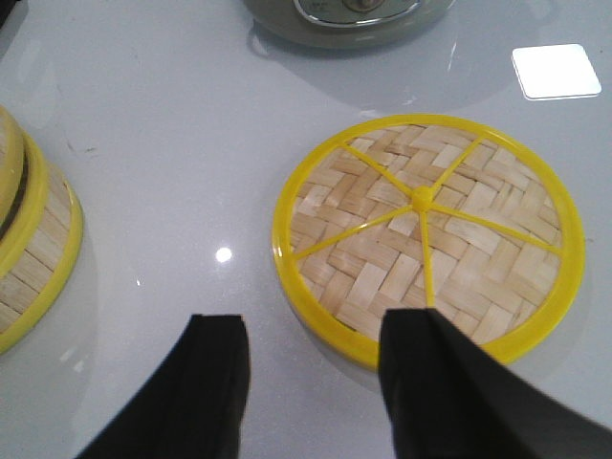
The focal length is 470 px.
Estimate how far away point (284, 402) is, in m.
0.304
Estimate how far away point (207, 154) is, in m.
0.430
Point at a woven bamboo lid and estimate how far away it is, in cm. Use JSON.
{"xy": [411, 210], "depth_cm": 32.9}
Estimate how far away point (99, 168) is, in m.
0.433
